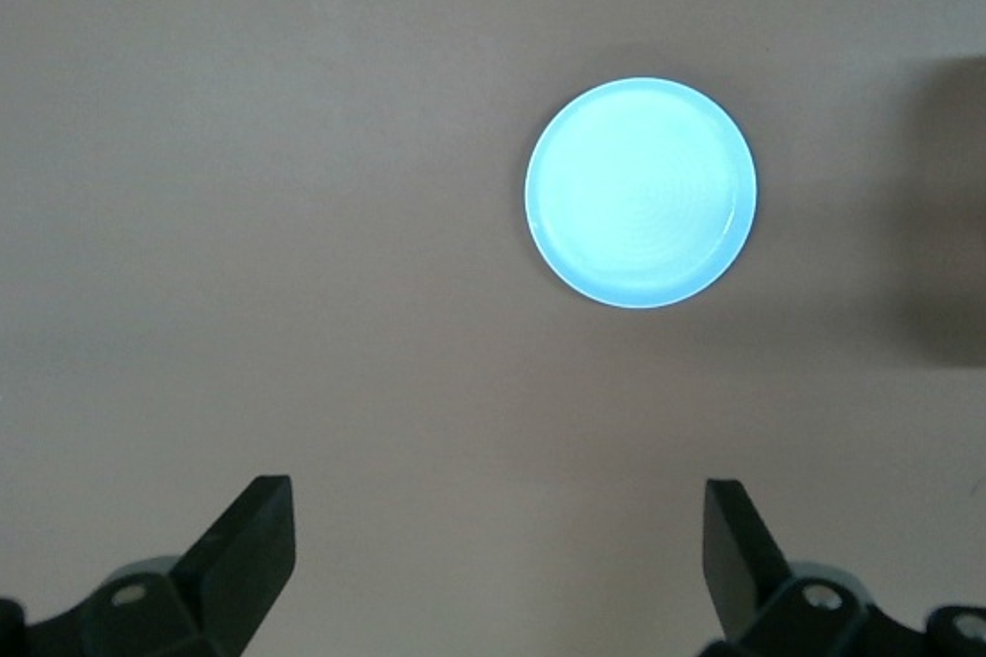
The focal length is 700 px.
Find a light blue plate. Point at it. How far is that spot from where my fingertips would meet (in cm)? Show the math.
Where the fingertips would meet: at (498, 518), depth ≈ 16.4 cm
Light blue plate: at (641, 170), depth ≈ 57.0 cm
Ahead = object depth - fingertip depth = 57.0 - 16.4 = 40.6 cm
Right of the fingertips ≈ 9.2 cm
Down from the fingertips ≈ -13.1 cm
Total distance = √(ahead² + right² + down²) = √(40.6² + 9.2² + (-13.1)²) = 43.6 cm
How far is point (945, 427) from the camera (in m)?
0.598
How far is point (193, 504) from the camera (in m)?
0.641
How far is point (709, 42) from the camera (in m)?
0.557
